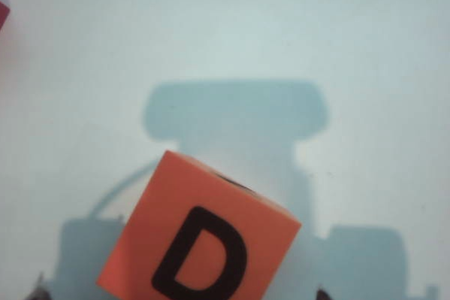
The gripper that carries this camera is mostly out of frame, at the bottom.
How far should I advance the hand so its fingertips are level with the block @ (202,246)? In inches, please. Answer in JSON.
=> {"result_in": 0.8}
